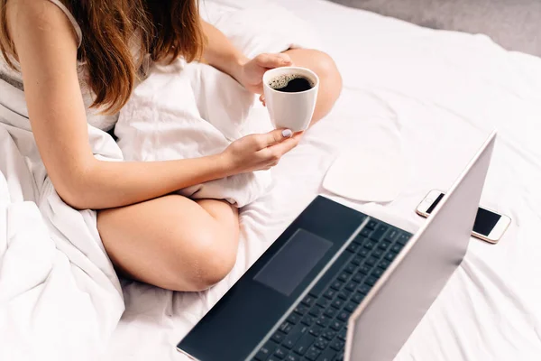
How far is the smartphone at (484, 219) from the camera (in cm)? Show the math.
Opposite edges: (421, 200), (504, 233)
Real span across the view ≈ 16.7 cm
Apparent span = √((504 − 421)² + (233 − 200)²) = 89 px
Focal length ≈ 570 px
Depth = focal length × real span ÷ apparent span = 570 × 16.7 ÷ 89 = 107.0 cm
